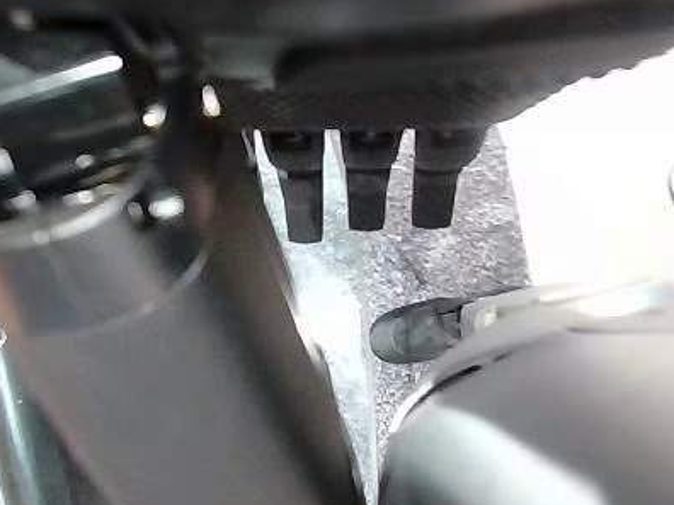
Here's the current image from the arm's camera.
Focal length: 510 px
In this image, which is closer: the surface at (252, 106) or the surface at (506, 225)? -> Measured from the camera, the closer of the surface at (252, 106) and the surface at (506, 225) is the surface at (252, 106).
In this image, which is closer: the surface at (479, 456) or the surface at (251, 444)? -> Measured from the camera, the closer of the surface at (479, 456) and the surface at (251, 444) is the surface at (251, 444).
From this vantage point, how far off is the surface at (502, 89)? -> Relative to the camera, the surface at (502, 89) sits at a depth of 7.0 centimeters.
Work out how far the surface at (314, 419) is from the camera's viewpoint. -> From the viewpoint of this photo, the surface at (314, 419) is 8.3 centimeters away.
Give me the range from the camera to the surface at (279, 283). -> Relative to the camera, the surface at (279, 283) sits at a depth of 7.7 centimeters.
